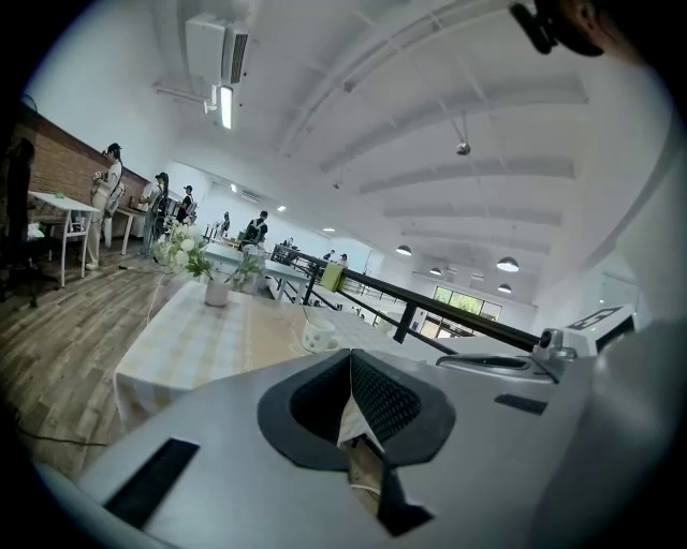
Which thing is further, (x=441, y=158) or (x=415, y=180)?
(x=415, y=180)

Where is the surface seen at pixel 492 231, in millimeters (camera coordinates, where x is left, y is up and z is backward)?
(-3978, 1172, -3385)

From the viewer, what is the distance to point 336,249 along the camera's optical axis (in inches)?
208.58

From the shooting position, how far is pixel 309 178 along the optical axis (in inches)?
154.94

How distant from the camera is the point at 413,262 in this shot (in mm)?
5430

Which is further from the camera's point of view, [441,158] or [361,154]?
[361,154]

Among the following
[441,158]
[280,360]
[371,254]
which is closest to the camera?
[280,360]

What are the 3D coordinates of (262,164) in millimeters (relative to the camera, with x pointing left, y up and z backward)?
(1970, 2660, -3224)

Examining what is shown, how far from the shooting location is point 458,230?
410.0 cm

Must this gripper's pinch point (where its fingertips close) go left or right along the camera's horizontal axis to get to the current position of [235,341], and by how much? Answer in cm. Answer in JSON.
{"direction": "left", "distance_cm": 28.9}

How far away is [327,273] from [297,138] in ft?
10.14

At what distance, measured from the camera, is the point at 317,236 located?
5181 millimetres

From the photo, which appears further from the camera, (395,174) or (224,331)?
(395,174)

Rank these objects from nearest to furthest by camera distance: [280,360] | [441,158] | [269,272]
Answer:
[280,360] < [269,272] < [441,158]

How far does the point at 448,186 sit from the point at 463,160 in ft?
2.52

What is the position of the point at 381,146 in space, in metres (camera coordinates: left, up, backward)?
(-0.725, 2.494, -2.620)

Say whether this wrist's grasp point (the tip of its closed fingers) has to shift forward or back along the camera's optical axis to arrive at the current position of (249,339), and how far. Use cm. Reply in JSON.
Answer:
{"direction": "forward", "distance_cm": 28.2}

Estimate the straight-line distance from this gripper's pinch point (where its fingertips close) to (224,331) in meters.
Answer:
0.44

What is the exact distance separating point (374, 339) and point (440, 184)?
378.6 cm

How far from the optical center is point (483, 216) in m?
3.05

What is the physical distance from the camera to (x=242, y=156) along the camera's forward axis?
2895 millimetres

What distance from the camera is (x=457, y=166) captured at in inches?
93.98

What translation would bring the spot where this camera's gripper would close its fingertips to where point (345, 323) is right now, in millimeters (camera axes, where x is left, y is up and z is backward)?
(3, -205, -721)

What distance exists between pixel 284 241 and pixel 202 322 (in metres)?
4.86

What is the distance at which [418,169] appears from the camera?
296.5 cm

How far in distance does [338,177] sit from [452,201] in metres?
3.00

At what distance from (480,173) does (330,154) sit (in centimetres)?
318.2
